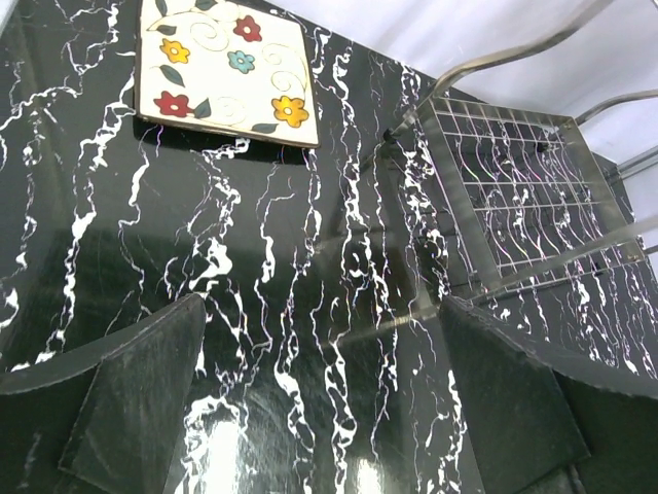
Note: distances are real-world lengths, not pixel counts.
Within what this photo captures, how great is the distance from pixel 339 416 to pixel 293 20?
54.7 cm

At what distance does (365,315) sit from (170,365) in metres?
0.363

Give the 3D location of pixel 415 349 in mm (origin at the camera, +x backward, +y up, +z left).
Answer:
(-477, -117, -102)

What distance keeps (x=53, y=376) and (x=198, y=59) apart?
0.485 metres

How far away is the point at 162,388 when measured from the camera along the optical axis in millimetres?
108

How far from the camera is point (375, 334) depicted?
45.9 centimetres

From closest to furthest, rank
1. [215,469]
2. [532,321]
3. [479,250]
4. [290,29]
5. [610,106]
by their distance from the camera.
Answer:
[215,469] → [479,250] → [290,29] → [532,321] → [610,106]

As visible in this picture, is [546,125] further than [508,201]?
Yes

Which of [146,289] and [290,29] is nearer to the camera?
[146,289]

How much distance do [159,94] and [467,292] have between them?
1.478 ft

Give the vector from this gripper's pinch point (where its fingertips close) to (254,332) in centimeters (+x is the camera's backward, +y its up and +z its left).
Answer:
(-24.8, -6.2, 7.4)

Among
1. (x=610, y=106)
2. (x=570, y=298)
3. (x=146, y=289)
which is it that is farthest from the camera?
(x=610, y=106)

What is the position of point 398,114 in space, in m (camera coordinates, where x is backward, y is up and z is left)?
(-0.623, 0.212, -0.106)

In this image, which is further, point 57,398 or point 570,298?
point 570,298

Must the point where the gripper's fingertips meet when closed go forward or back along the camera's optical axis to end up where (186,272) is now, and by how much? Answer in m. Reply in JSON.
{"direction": "forward", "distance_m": 0.238}

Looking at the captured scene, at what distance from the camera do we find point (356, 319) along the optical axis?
1.493 ft

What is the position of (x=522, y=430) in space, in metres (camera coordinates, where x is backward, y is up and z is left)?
(-0.088, -0.040, -0.042)

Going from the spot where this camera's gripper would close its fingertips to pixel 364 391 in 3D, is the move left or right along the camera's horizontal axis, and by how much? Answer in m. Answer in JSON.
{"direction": "right", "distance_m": 0.038}

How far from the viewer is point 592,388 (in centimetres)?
6.5

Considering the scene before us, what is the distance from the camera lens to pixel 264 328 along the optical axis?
403 mm

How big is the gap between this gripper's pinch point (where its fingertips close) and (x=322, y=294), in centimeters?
30.0

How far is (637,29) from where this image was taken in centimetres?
61.4

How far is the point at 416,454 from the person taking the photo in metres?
0.428

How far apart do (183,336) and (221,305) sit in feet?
0.908

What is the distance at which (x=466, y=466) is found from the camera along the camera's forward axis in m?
0.450

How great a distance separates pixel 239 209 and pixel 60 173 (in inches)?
6.64

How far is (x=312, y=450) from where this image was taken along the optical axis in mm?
380
